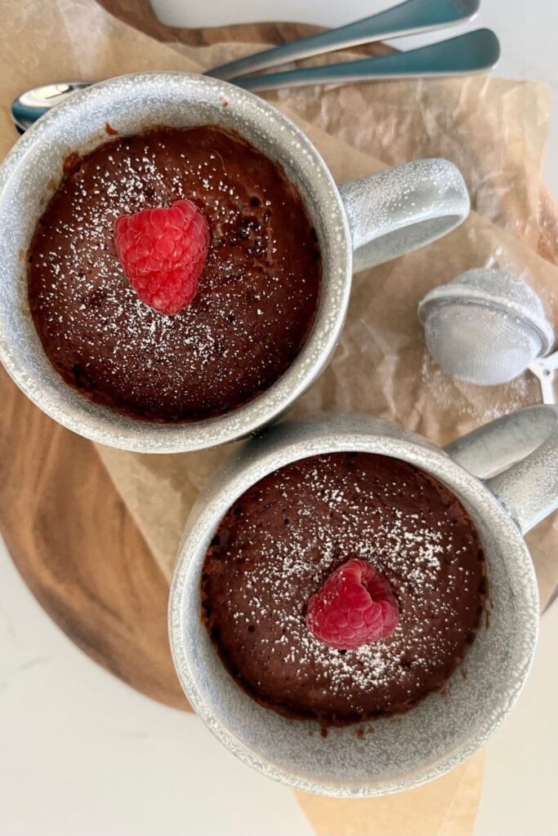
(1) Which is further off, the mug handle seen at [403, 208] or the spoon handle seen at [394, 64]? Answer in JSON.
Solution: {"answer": "spoon handle"}
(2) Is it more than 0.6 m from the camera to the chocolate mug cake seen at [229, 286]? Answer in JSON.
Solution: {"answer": false}
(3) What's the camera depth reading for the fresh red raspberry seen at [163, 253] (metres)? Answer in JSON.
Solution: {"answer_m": 0.264}
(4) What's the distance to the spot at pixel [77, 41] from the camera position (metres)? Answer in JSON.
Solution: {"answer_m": 0.322}
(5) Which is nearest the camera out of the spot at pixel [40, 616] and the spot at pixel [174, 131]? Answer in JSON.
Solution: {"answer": "spot at pixel [174, 131]"}
